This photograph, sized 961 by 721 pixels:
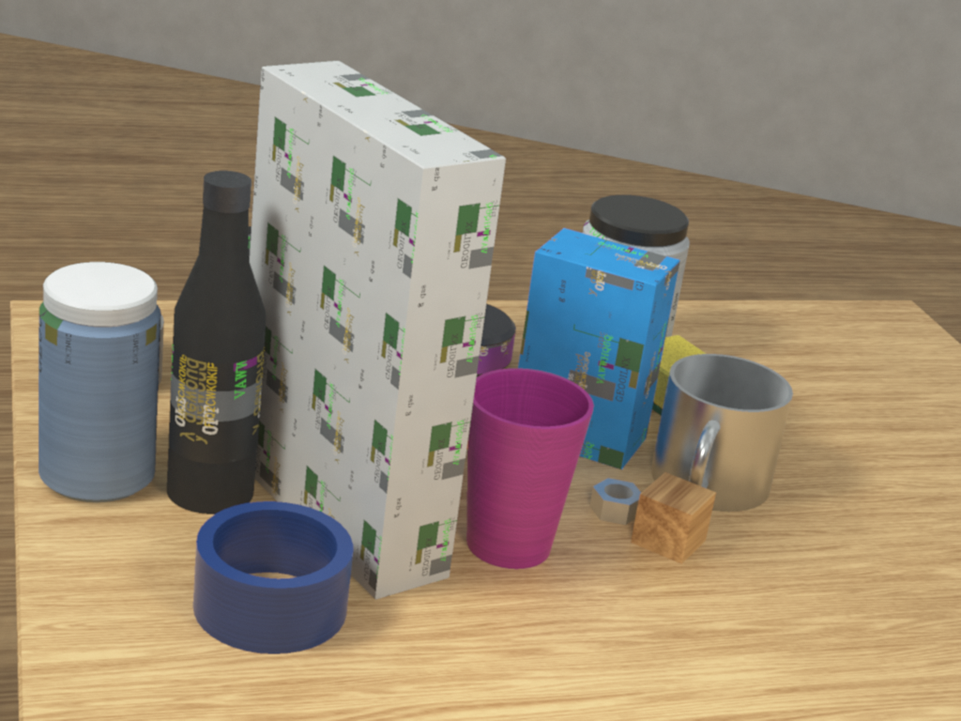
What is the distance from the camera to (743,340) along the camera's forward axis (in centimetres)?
146.7

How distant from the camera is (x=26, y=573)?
3.352 feet

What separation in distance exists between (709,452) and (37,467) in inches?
18.42

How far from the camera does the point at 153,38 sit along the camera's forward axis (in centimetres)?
406.7

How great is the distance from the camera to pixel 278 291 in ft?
3.530

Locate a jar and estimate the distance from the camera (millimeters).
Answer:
(98, 381), 1055 millimeters

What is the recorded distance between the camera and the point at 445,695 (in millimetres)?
964

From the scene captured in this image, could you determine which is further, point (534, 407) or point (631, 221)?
point (631, 221)

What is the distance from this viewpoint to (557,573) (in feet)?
3.590

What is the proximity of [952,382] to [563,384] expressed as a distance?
19.64 inches

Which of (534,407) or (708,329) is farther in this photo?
(708,329)

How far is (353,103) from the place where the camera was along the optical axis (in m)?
0.997

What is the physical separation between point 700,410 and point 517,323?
310 millimetres

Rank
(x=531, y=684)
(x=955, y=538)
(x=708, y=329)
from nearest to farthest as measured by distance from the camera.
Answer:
1. (x=531, y=684)
2. (x=955, y=538)
3. (x=708, y=329)

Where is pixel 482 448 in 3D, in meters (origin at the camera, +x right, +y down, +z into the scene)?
(0.002, 0.057, 1.054)

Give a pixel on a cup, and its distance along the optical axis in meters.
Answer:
(521, 463), 1.045 meters

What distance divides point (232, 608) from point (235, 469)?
0.494ft

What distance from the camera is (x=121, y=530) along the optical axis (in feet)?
3.531

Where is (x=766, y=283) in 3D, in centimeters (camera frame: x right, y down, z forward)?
(57.6, -15.4, 329.2)
